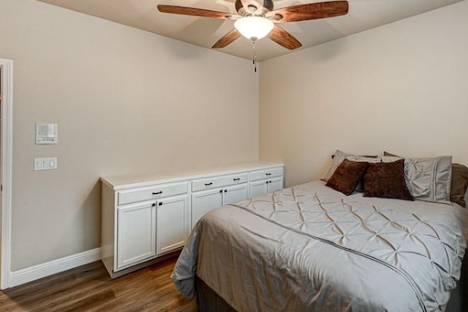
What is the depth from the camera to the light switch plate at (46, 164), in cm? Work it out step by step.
Edge pixels: (33, 164), (57, 163)
True size across the line of sight ≈ 23.3 cm
Size in the image = √((57 - 33)² + (164 - 163)²) = 24 px
Focal length ≈ 250 px
Distance = focal length × true size / size in the image = 250 × 23.3 / 24 = 242.7 cm
